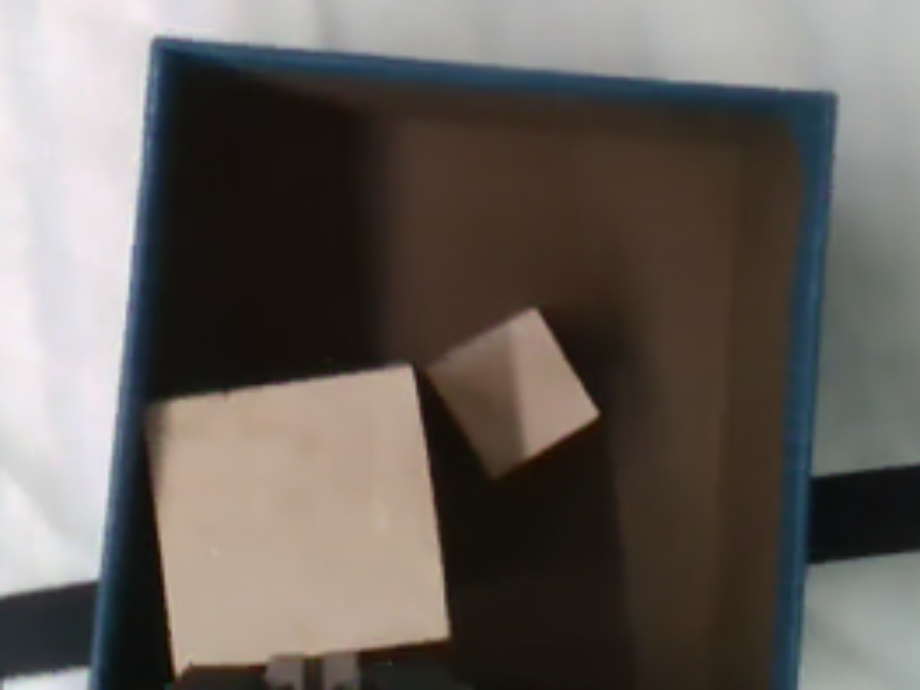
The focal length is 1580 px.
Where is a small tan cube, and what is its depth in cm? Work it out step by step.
Position in the image: (508, 383)
Endpoints: (480, 337), (546, 448)
Size in the image = √((546 − 480)² + (448 − 337)²) = 129 px
Physical size ≈ 3.0 cm
Distance from the camera = focal length × physical size ÷ size in the image = 1580 × 3.0 ÷ 129 = 36.7 cm
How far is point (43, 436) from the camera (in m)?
0.40
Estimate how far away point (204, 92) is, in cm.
38.3
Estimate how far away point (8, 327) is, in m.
0.40
